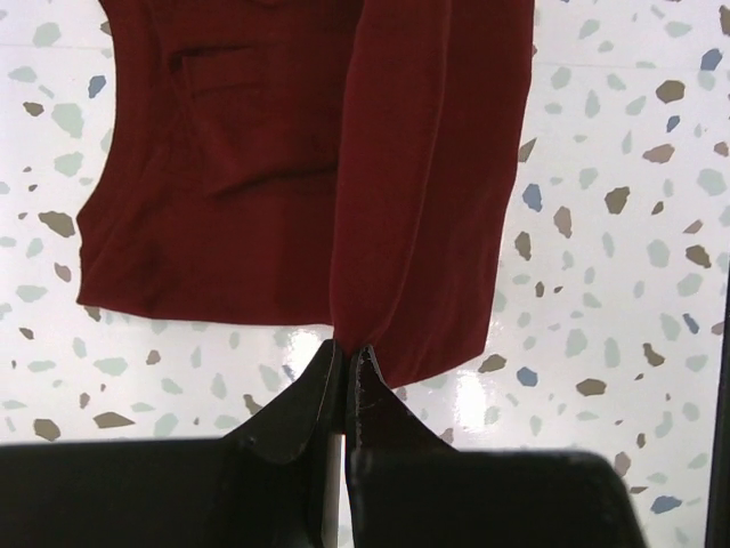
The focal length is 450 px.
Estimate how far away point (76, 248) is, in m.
0.29
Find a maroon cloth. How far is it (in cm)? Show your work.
Location: (310, 168)
Edge pixels: (110, 154), (508, 198)
Size in the image = sqrt((508 - 110)^2 + (198 - 154)^2) = 400 px
Real size: about 25.4 cm
Depth = focal length * real size / size in the image = 450 * 25.4 / 400 = 28.6 cm
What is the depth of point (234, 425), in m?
0.30
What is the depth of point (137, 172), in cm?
27.9
